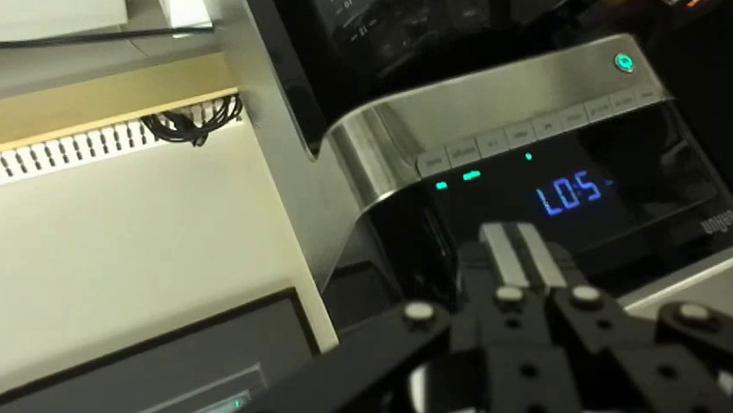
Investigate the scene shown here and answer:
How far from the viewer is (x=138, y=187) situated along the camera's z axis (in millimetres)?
665

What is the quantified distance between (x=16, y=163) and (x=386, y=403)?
61.2cm

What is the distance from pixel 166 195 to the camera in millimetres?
666

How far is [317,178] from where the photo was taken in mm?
344

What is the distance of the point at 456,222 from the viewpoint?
28.0 centimetres

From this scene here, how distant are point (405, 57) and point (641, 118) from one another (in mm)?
129

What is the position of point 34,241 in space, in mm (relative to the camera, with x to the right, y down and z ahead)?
(-317, 34, 624)

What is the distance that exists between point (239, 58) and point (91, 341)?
310 mm

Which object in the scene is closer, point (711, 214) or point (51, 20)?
point (711, 214)

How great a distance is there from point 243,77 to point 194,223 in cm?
23.6

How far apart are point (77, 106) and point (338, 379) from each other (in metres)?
0.61

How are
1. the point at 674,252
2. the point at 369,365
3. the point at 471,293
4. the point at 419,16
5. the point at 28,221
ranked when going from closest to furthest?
the point at 369,365 → the point at 471,293 → the point at 674,252 → the point at 419,16 → the point at 28,221

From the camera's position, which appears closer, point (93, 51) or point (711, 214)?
point (711, 214)

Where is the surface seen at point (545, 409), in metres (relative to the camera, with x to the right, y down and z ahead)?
(0.026, 0.029, 0.090)

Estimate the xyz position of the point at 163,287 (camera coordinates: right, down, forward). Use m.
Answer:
(-0.196, 0.078, 0.628)

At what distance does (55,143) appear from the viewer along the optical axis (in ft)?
2.03

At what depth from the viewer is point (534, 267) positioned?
143mm

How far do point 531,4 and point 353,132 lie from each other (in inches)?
5.52

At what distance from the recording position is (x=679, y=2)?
561 millimetres

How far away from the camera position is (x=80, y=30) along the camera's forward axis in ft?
2.29

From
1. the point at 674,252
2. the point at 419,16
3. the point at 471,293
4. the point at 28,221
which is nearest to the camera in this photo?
the point at 471,293

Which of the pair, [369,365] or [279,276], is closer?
[369,365]

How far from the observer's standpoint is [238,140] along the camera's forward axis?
70.2cm
